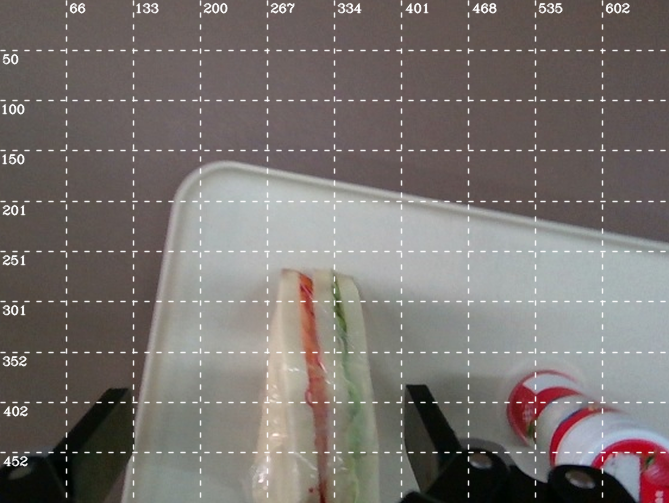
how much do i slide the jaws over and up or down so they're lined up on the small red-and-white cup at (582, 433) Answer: 0.152 meters to the right and 0.060 meters down, roughly.
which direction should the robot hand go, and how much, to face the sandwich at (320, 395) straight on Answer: The offset is 0.022 meters to the right and 0.044 meters down.
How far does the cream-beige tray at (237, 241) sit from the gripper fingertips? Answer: Around 0.138 meters to the cream-beige tray at (237, 241).
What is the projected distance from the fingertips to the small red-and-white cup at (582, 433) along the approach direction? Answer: 0.053 meters forward.
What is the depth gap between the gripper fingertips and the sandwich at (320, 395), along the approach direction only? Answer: 0.060 meters ahead.
